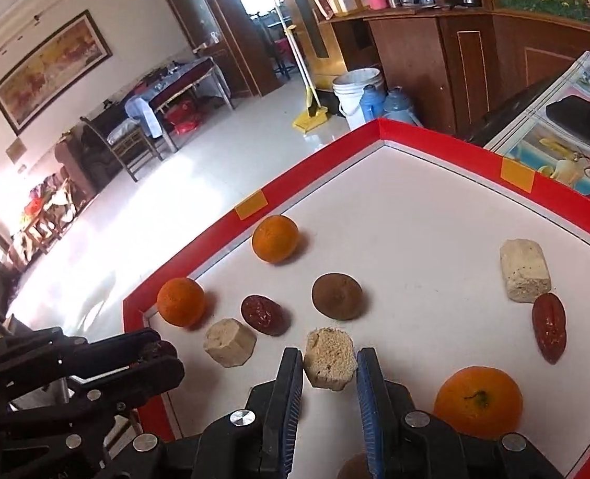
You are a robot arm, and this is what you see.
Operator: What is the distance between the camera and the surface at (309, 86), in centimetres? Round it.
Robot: 217 centimetres
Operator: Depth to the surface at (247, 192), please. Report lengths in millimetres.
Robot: 1938 millimetres
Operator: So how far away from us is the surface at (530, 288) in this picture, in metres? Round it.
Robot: 0.12 metres
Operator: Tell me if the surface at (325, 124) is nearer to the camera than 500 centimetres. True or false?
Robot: True
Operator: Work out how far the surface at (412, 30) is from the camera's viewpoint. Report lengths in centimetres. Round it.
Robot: 116 centimetres
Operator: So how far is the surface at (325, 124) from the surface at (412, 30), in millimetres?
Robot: 1104 millimetres
